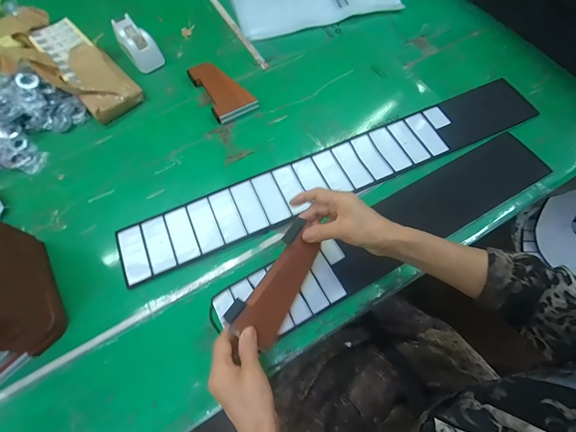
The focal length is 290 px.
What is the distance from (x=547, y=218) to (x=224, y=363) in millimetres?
908

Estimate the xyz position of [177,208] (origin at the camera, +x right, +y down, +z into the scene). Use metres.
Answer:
(-0.178, -0.013, 0.464)

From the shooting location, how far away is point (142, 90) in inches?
22.14

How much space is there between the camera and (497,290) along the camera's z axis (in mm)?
308

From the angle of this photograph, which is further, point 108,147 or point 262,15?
point 262,15

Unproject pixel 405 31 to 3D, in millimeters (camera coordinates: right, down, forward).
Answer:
(252, -396, 619)

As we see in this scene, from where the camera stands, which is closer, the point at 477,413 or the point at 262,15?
the point at 477,413

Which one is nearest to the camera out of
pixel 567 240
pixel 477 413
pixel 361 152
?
pixel 477 413

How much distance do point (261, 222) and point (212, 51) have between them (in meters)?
0.420

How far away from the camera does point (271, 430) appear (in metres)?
0.274

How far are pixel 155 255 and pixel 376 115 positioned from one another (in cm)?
44.4

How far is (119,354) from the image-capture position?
1.246 feet

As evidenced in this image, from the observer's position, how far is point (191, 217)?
45.7cm

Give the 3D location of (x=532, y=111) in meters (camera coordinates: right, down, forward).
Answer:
(0.437, -0.187, 0.515)

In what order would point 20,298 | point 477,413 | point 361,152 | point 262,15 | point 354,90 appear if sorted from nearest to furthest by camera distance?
point 477,413
point 20,298
point 361,152
point 354,90
point 262,15

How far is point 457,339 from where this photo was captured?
47.0 centimetres

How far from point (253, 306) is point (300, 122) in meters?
0.347

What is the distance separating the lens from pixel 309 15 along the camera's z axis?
660 mm

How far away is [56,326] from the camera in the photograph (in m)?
0.379

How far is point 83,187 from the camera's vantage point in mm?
501

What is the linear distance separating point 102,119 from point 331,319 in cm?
53.1

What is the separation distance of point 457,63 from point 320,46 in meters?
0.275

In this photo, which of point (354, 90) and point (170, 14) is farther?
point (170, 14)
